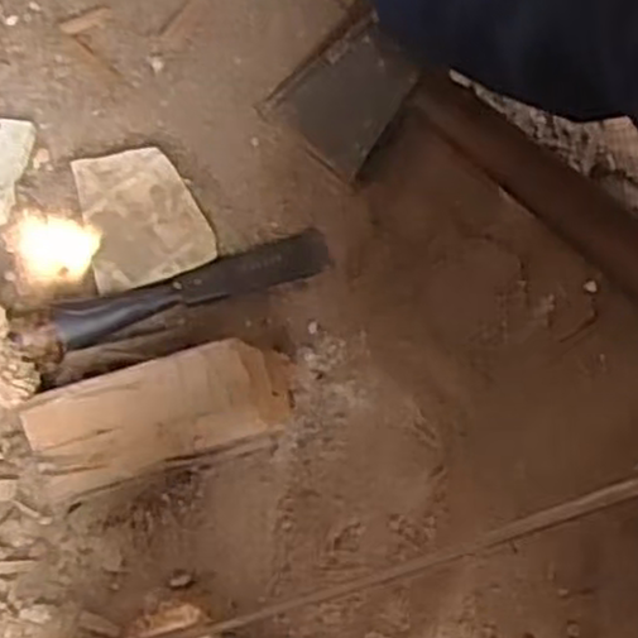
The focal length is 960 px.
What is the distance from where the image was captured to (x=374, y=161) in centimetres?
57.0

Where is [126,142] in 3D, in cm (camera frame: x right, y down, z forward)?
(-11.4, -10.5, 58.6)

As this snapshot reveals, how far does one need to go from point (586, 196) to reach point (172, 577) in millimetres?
314

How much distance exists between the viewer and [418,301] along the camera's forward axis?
0.555 metres

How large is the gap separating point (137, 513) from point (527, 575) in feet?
0.694

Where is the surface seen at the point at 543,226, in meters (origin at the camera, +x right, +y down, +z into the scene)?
(0.130, -0.053, 0.551)

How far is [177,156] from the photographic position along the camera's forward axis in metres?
0.586

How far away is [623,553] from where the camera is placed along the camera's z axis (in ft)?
1.582

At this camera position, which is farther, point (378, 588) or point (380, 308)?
point (380, 308)

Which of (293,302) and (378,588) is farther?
(293,302)

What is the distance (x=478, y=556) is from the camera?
1.621 feet

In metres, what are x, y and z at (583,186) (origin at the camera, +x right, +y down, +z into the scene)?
(0.152, -0.076, 0.550)

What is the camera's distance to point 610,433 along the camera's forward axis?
1.642ft

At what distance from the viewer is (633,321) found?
51.9 centimetres

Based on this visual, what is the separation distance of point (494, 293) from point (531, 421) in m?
0.080

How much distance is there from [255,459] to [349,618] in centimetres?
9.9

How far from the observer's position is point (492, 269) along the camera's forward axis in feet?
1.813

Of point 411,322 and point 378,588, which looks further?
point 411,322

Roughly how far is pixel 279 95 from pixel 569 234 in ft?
0.628

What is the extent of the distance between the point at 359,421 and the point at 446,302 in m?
0.087

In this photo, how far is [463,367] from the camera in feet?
1.736
